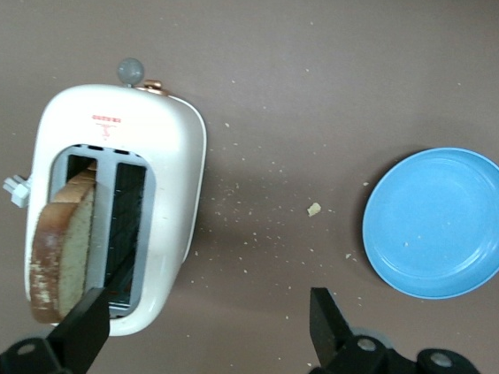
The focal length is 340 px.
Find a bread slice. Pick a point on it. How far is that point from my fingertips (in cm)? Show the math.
Where the fingertips would meet: pixel (210, 295), depth ≈ 16.4 cm
Bread slice: pixel (61, 241), depth ≈ 23.3 cm
Ahead = object depth - fingertip depth = 23.3 - 16.4 = 6.9 cm
Right of the fingertips ≈ -10.7 cm
Down from the fingertips ≈ -1.0 cm
Distance = √(ahead² + right² + down²) = √(6.9² + (-10.7)² + (-1.0)²) = 12.8 cm
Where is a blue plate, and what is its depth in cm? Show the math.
Location: (438, 218)
Opposite edges: (437, 148), (437, 298)
Size in pixels = 298 - 148 = 150 px
Real size ≈ 20.0 cm
Depth = focal length × real size / size in pixels = 340 × 20.0 / 150 = 45.3 cm
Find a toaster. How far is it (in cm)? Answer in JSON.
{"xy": [139, 133], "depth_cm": 27.8}
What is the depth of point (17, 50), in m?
0.43
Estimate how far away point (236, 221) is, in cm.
45.6
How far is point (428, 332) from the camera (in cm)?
47.6
